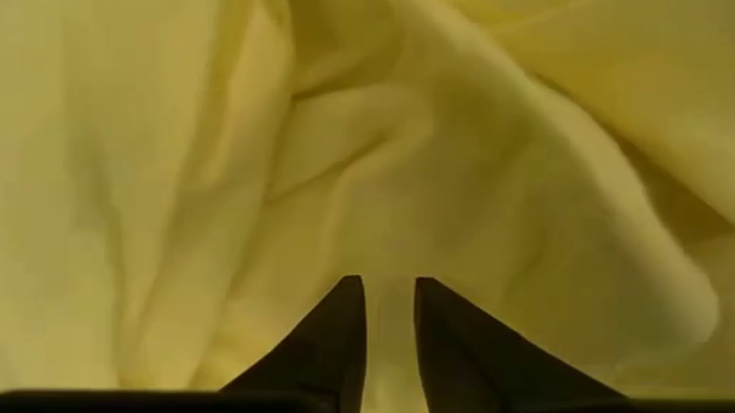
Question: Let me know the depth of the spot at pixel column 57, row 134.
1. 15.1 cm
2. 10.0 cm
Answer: 2. 10.0 cm

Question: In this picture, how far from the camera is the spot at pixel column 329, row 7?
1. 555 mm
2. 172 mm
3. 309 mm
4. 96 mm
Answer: 4. 96 mm

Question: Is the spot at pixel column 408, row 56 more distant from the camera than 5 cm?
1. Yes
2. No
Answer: 1. Yes

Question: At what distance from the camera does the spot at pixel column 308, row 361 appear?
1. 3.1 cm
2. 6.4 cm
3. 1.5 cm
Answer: 2. 6.4 cm

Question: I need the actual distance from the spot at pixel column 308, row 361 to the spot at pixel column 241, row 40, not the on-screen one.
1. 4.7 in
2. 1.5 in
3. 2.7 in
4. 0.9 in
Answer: 3. 2.7 in

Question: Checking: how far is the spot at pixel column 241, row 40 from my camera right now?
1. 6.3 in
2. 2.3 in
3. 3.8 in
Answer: 3. 3.8 in

